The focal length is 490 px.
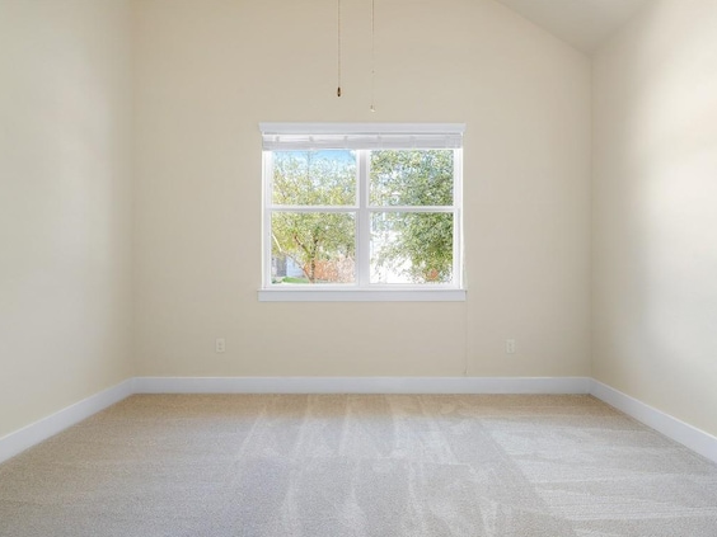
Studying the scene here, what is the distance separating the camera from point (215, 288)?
4.11 m

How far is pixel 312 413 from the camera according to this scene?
11.6ft

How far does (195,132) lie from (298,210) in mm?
1046

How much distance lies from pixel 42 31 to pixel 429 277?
316 cm

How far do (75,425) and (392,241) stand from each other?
266cm

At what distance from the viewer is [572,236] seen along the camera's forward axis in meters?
4.05

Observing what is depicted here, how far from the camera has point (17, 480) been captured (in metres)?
2.46

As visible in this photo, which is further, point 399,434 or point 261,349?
point 261,349

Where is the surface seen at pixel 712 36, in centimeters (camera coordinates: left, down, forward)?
(-195, -128, 267)

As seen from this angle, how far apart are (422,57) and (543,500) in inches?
133

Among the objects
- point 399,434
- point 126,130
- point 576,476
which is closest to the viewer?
point 576,476

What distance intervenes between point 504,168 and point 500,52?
3.13 ft

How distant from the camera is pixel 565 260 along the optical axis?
4.05 metres

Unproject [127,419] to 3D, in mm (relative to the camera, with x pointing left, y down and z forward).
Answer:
(1582, 1038, 3413)

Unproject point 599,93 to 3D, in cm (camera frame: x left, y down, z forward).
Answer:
(-194, -141, 392)

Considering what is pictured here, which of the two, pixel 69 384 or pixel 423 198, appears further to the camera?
pixel 423 198

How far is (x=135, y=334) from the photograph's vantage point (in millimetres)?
4114

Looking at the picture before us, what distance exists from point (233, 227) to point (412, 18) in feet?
7.50

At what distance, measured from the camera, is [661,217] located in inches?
123

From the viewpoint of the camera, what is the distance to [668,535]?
194 cm

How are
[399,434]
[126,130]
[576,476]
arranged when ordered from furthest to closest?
[126,130] > [399,434] > [576,476]

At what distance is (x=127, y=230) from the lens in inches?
159

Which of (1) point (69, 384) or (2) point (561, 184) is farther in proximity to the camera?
(2) point (561, 184)
